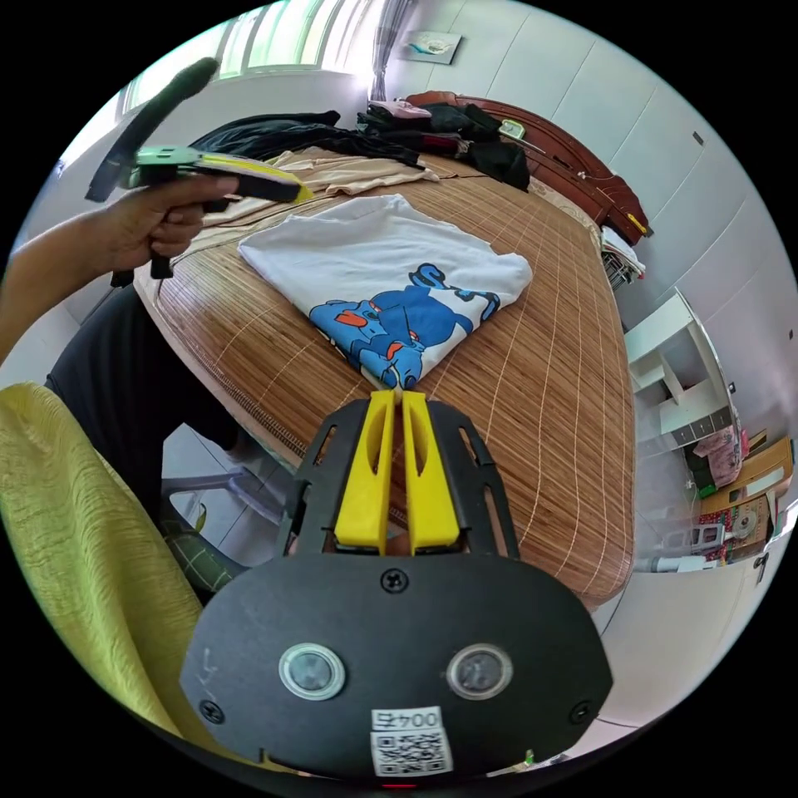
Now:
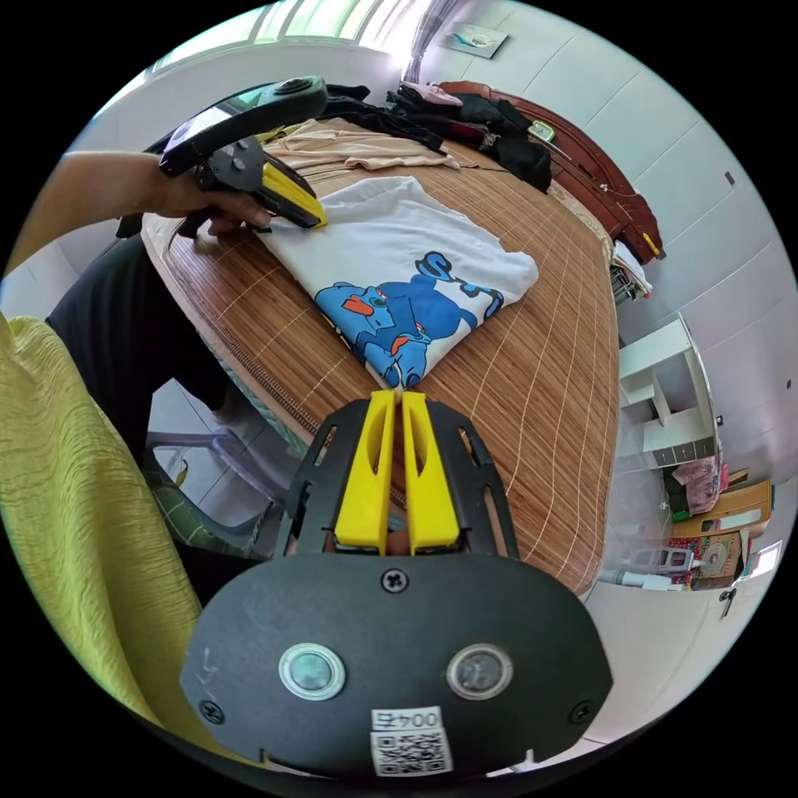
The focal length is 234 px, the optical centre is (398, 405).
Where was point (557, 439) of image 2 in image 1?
[576, 443]
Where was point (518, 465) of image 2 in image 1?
[540, 480]
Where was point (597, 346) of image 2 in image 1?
[602, 339]
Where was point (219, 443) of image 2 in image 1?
[236, 482]
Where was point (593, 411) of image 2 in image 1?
[609, 408]
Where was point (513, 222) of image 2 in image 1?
[500, 226]
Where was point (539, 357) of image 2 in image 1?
[546, 362]
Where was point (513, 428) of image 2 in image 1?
[530, 441]
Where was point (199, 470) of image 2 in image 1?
[217, 512]
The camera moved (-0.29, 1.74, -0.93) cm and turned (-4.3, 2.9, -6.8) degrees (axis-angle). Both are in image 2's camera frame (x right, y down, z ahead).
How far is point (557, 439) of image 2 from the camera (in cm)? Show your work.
Match in image 1: (576, 443)
Lens distortion: too large to triangulate
Estimated depth ≈ 40.7 cm
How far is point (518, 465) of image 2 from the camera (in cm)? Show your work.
Match in image 1: (540, 480)
Lens distortion: too large to triangulate
Estimated depth ≈ 31.7 cm
